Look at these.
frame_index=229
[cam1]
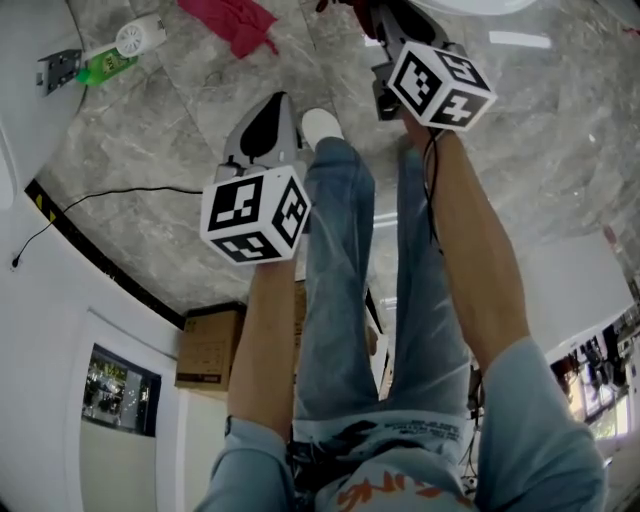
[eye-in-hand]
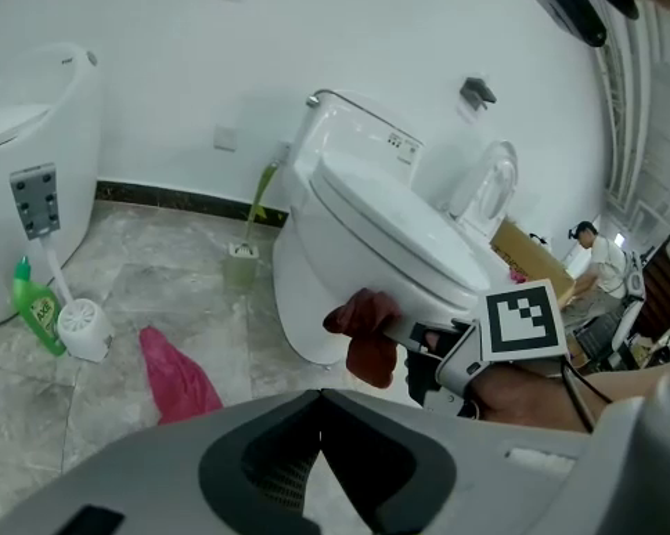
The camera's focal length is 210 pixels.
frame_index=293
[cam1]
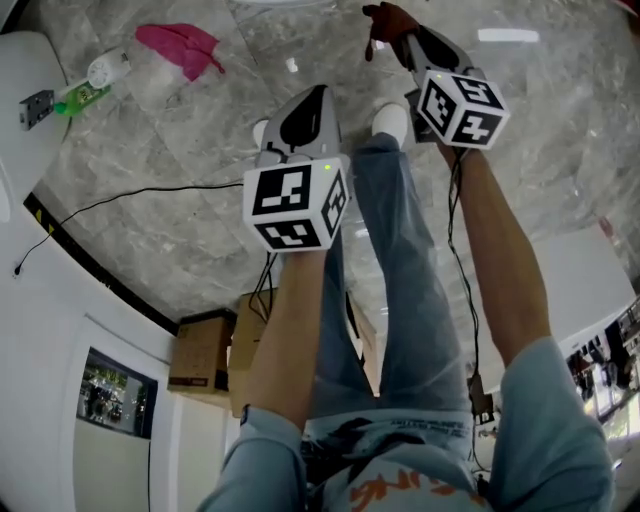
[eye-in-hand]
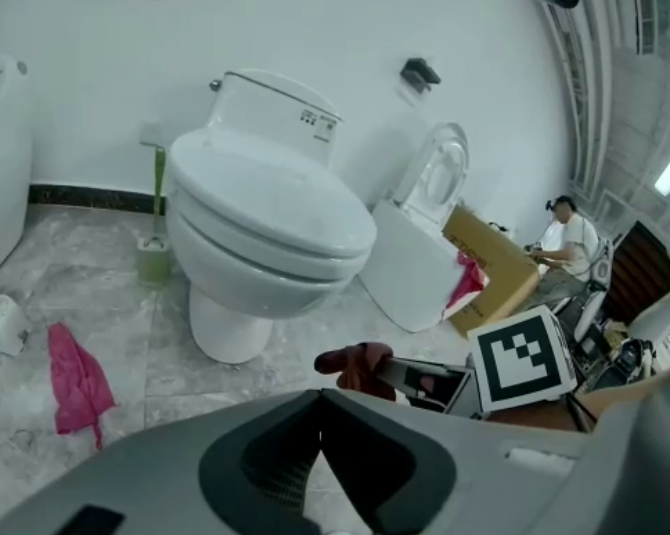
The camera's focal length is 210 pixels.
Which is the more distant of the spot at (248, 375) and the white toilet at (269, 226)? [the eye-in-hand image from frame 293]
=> The spot at (248, 375).
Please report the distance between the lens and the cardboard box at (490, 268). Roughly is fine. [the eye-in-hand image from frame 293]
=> About 47 inches.
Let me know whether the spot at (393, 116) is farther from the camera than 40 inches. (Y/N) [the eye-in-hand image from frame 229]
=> N.
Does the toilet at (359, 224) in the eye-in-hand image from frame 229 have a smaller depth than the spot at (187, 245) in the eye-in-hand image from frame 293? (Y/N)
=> N.
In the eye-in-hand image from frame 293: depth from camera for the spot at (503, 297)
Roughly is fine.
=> About 44 inches.
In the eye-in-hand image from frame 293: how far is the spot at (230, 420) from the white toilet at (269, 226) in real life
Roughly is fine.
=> About 5 inches.
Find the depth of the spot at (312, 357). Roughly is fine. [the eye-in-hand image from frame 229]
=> About 21 inches.
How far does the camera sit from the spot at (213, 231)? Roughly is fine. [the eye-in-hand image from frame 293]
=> About 7 inches.
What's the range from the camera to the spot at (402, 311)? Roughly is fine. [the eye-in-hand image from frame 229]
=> About 10 inches.
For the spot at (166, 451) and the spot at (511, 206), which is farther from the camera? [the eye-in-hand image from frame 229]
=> The spot at (511, 206).
